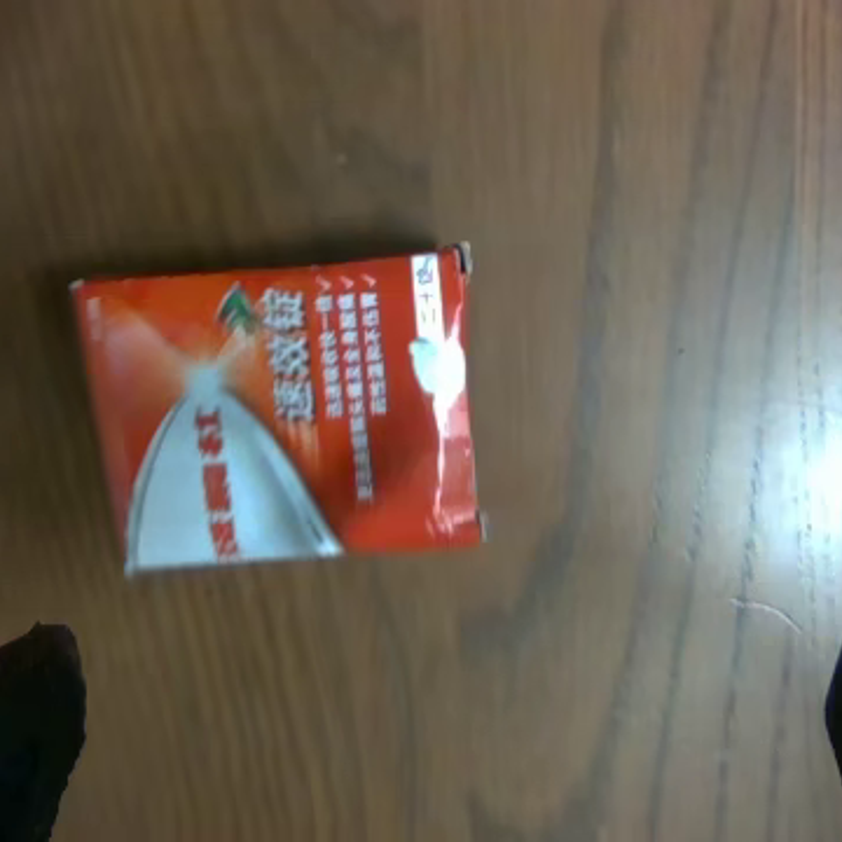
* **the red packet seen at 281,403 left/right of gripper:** Left.
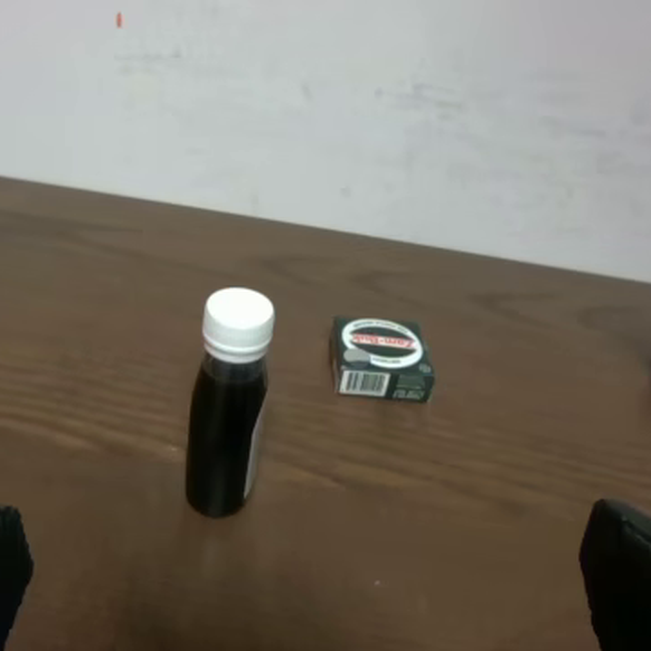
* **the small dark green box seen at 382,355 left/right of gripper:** Right.
